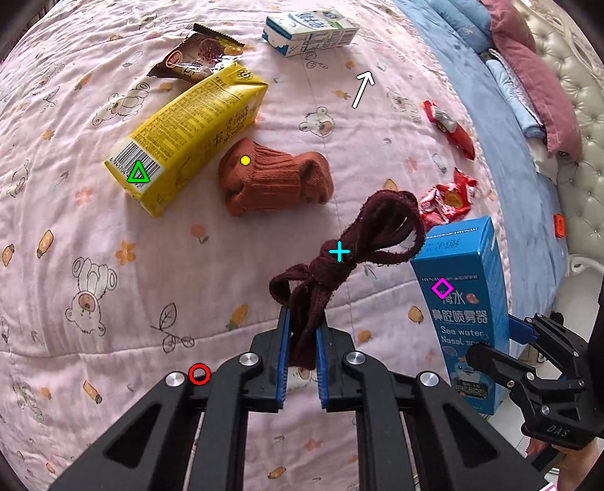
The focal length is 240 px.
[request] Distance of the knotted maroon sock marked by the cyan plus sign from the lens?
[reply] 3.9 inches or so.
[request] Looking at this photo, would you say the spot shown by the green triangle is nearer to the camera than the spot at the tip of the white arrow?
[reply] Yes
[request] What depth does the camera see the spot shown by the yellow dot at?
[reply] Depth: 5.5 inches.
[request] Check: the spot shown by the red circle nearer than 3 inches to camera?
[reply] No
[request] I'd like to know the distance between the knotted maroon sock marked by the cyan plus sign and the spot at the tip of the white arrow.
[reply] Around 10.9 inches, point to point.
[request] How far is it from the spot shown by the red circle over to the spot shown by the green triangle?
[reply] I'd say 5.7 inches.
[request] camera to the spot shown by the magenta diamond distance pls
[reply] Depth: 4.6 inches.
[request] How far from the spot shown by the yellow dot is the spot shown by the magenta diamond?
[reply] They're about 5.4 inches apart.
